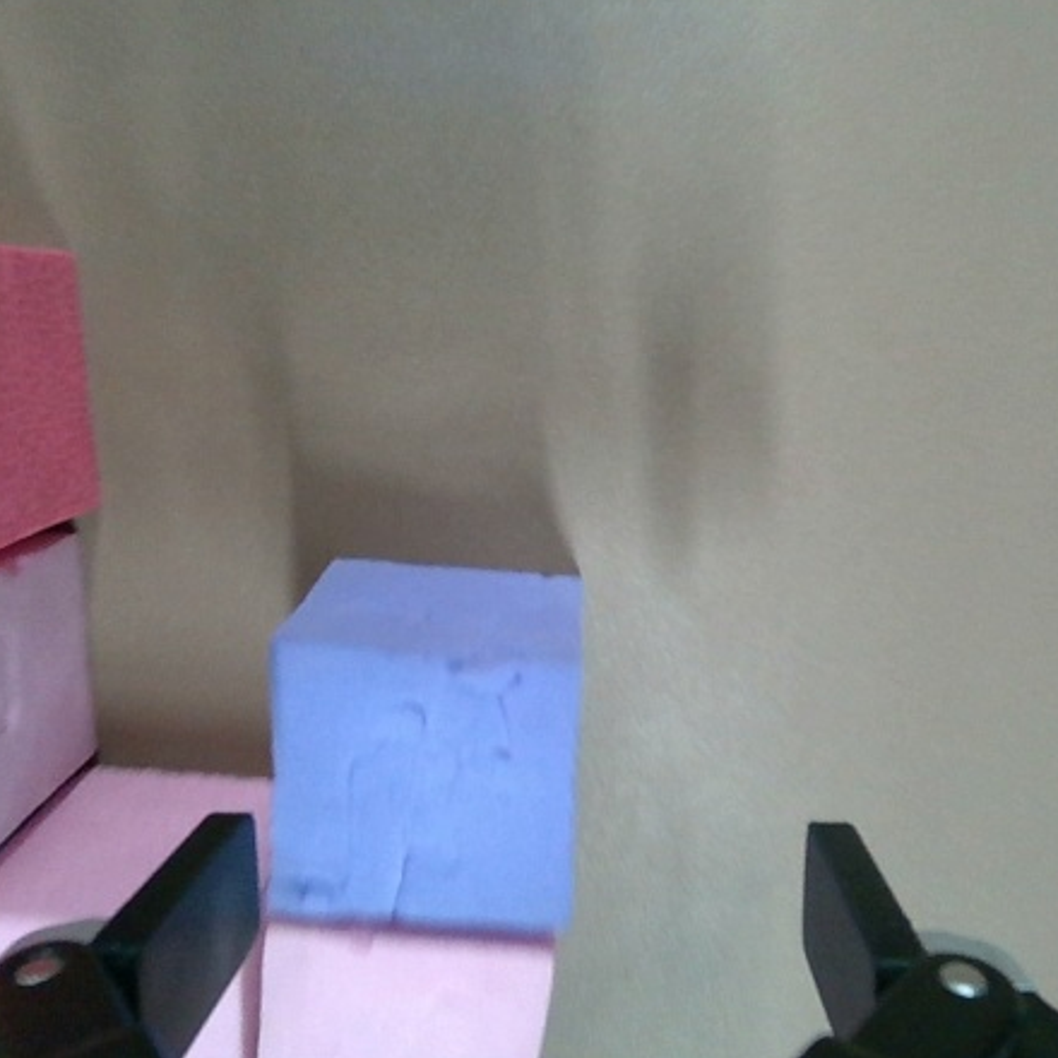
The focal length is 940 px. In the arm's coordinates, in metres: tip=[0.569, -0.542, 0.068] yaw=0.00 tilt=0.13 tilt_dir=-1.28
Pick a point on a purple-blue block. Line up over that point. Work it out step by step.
Purple-blue block: at (429, 744)
Where the gripper would land: (535, 824)
Offset right in the picture ~ -0.019 m
Offset up in the picture ~ 0.017 m
Picture right, in the arm's axes = (cos(yaw), sin(yaw)) = (cos(0.00), sin(0.00)) = (1.000, 0.000)
Picture up, in the arm's axes = (-sin(yaw), cos(yaw)) = (0.000, 1.000)
Move = offset right * picture right + offset up * picture up = -0.019 * (1.000, 0.000) + 0.017 * (0.000, 1.000) = (-0.019, 0.017) m
New position = tip + move = (0.569, -0.542) + (-0.019, 0.017) = (0.550, -0.525) m
Length of the move = sqrt((-0.019)**2 + 0.017**2) = 0.025 m
Already lined up (within 0.02 m)? 0.025 >= 0.02, so no
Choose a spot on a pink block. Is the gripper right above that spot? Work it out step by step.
Pink block: at (405, 1006)
Where the gripper would land: (535, 824)
Offset right in the picture ~ -0.027 m
Offset up in the picture ~ -0.040 m
Picture right, in the arm's axes = (cos(yaw), sin(yaw)) = (cos(0.00), sin(0.00)) = (1.000, 0.000)
Picture up, in the arm's axes = (-sin(yaw), cos(yaw)) = (0.000, 1.000)
Move = offset right * picture right + offset up * picture up = -0.027 * (1.000, 0.000) + (-0.040) * (0.000, 1.000) = (-0.027, -0.040) m
New position = tip + move = (0.569, -0.542) + (-0.027, -0.040) = (0.542, -0.582) m
Length of the move = sqrt((-0.027)**2 + (-0.040)**2) = 0.048 m
Lined up (within 0.02 m)? 0.048 >= 0.02, so no
